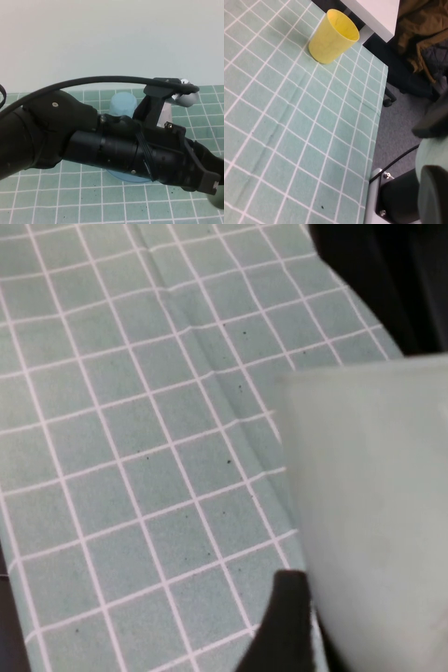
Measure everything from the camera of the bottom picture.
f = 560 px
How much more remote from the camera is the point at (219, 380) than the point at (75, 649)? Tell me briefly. Around 112 mm deeper.
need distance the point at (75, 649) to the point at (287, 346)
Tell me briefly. About 295 mm apart.
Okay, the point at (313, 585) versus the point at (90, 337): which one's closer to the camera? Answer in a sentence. The point at (313, 585) sits closer.
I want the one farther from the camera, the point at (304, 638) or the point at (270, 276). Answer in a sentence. The point at (270, 276) sits farther back.
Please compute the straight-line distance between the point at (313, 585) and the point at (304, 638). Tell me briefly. Straight line: 19 mm.
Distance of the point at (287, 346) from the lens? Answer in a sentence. The point at (287, 346) sits about 496 mm away.
